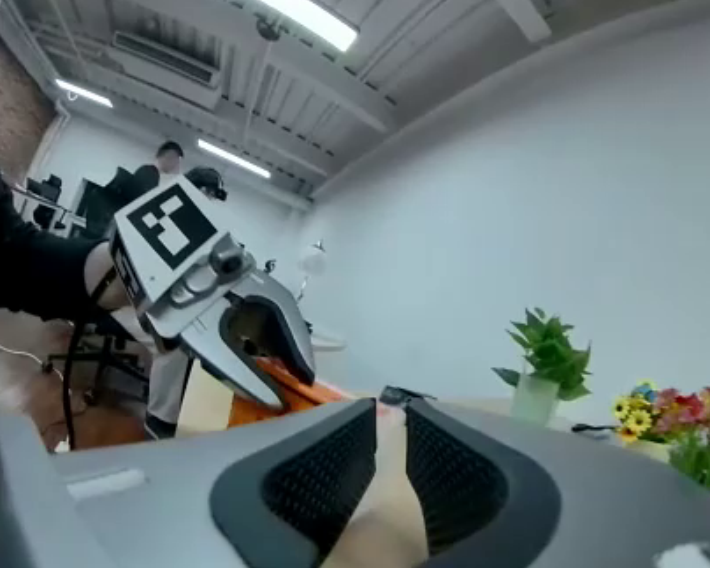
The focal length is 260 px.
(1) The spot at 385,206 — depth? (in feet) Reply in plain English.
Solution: The photo places the spot at 385,206 at a depth of 7.3 feet.
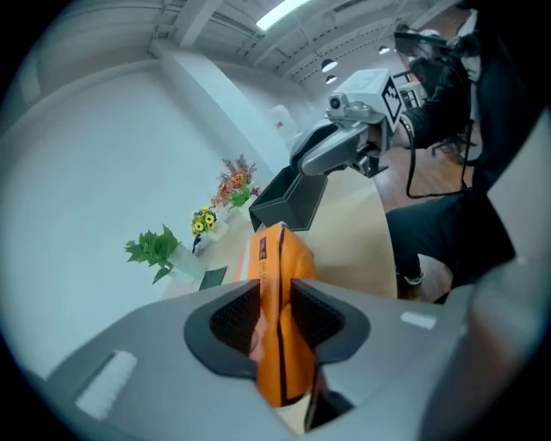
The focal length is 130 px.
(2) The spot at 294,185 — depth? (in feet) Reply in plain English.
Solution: The photo places the spot at 294,185 at a depth of 0.8 feet.
